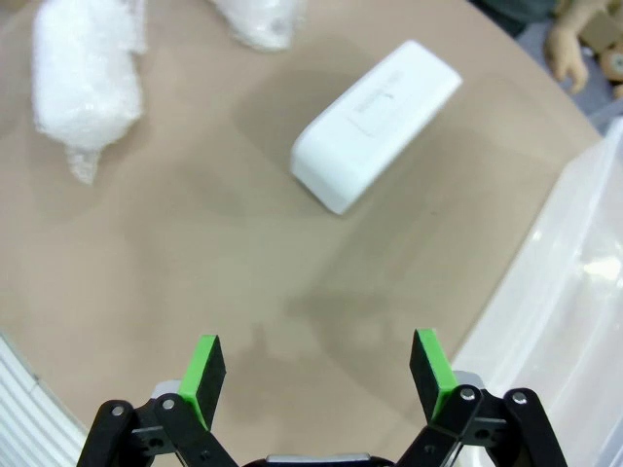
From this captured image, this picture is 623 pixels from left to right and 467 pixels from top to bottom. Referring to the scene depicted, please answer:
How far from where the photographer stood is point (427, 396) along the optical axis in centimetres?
11.0

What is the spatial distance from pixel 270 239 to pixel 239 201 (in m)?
0.04

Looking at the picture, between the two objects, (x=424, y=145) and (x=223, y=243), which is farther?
(x=424, y=145)

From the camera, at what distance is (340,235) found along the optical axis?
272 millimetres

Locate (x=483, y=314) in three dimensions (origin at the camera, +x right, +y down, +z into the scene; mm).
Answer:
(146, 63, 275)

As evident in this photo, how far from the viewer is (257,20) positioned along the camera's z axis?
0.25m

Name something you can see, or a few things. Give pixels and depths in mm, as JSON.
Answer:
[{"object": "unwrapped clock", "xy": [375, 125], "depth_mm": 210}]

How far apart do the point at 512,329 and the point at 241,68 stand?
0.963 feet

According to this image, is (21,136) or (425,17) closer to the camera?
(21,136)

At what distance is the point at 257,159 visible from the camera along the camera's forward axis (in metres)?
0.27

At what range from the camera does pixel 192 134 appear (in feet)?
0.88

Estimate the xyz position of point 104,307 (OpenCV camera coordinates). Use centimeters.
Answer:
(-16.4, 5.3, 24.5)

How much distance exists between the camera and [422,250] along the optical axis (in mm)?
278

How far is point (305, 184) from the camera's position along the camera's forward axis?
0.26 m

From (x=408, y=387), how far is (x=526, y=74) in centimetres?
35.4

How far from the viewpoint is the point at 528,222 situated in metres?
0.29

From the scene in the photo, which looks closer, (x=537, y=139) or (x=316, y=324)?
(x=316, y=324)

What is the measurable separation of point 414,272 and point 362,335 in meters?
0.06
